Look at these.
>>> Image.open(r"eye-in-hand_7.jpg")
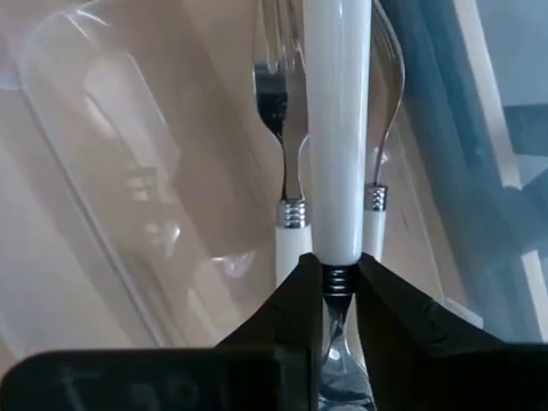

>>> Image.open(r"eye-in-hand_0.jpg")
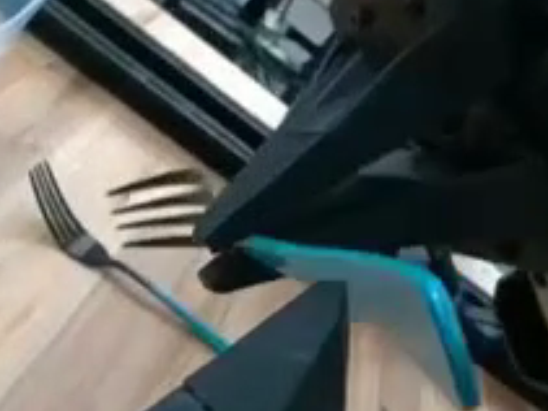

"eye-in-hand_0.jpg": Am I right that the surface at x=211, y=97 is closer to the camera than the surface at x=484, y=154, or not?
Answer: no
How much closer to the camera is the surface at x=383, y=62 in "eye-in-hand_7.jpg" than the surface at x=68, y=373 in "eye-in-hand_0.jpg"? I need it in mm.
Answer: 230 mm
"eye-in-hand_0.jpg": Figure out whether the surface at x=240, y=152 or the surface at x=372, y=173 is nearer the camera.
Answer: the surface at x=372, y=173
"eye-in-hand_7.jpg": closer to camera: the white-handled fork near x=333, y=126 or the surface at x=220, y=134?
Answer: the white-handled fork near x=333, y=126
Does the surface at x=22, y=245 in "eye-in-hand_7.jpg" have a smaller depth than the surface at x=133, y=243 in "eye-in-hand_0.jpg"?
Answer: yes
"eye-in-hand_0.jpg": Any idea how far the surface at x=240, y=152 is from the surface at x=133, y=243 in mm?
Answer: about 139 mm
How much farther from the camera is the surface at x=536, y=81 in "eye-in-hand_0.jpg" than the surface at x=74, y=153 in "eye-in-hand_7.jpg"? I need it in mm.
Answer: 52 mm
